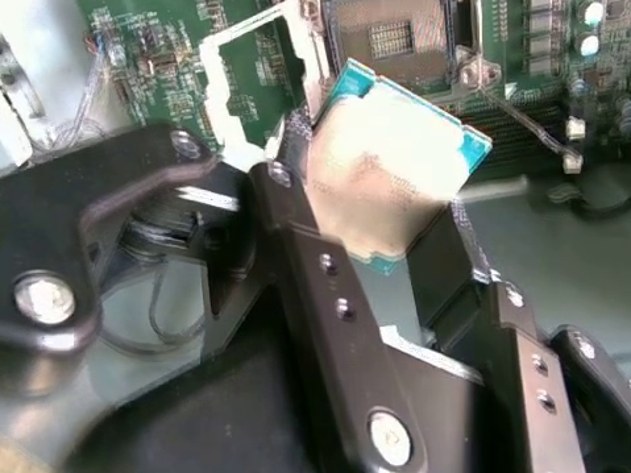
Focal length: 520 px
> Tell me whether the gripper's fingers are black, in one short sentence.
Yes, the gripper's fingers are black.
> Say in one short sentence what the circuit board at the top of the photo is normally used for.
It is used to hold and connect electronic components.
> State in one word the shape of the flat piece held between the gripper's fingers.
Square
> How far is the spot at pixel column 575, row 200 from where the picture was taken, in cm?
27.2 cm
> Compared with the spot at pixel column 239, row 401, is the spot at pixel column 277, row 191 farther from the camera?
yes
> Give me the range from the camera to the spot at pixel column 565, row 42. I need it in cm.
24.7 cm
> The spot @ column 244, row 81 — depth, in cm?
26.5 cm
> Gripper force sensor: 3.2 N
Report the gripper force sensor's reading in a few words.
3.2 N
